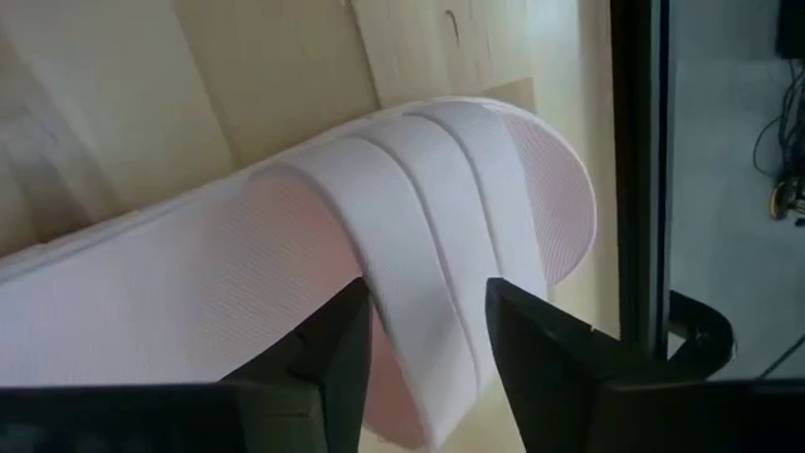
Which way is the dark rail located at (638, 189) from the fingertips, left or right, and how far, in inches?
4.6 inches right
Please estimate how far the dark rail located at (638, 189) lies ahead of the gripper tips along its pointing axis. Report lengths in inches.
4.7 inches
